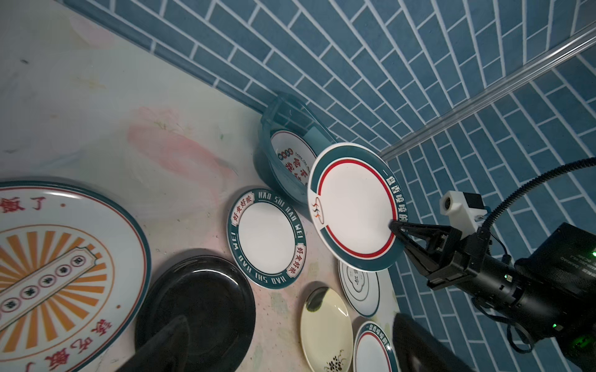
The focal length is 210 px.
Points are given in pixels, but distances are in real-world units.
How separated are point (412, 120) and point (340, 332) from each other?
0.648 metres

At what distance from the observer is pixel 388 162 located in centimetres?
84.1

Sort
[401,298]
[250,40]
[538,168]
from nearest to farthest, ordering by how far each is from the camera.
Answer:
[250,40] → [538,168] → [401,298]

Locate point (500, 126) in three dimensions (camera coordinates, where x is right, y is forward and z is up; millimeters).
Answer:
(610, 606, 209)

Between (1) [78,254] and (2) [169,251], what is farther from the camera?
(2) [169,251]

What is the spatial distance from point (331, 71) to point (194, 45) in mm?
298

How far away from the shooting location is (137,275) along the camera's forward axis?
0.249 m

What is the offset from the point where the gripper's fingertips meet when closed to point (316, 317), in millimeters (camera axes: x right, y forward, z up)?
(52, 314, -157)

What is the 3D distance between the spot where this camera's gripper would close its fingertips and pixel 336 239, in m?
0.188

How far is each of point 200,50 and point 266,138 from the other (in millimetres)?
222

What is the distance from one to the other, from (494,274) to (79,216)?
48.4 cm

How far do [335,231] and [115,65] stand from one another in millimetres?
417

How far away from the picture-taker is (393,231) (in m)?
0.311

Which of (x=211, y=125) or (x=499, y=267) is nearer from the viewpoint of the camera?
(x=499, y=267)

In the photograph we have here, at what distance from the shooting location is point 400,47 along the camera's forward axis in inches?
18.47

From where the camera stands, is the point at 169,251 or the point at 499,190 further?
the point at 499,190

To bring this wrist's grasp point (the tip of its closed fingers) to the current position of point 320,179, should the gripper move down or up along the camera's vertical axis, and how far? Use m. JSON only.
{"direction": "up", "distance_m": 0.080}

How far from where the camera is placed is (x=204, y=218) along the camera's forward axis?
13.31 inches

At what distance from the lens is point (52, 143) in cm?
24.8

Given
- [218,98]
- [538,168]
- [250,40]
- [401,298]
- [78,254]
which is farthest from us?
[401,298]

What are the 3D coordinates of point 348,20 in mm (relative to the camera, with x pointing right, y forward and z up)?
(113, 407, 334)

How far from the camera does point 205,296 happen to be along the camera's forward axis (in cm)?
28.9

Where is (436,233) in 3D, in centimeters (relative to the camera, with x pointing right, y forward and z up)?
(20.4, 29.1, -3.9)

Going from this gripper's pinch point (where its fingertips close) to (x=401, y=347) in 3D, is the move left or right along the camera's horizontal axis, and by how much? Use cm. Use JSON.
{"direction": "right", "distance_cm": 4.6}

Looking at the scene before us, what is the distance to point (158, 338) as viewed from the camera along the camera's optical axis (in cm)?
7.9

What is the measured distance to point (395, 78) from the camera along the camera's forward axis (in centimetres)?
54.1

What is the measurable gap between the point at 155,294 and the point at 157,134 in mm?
230
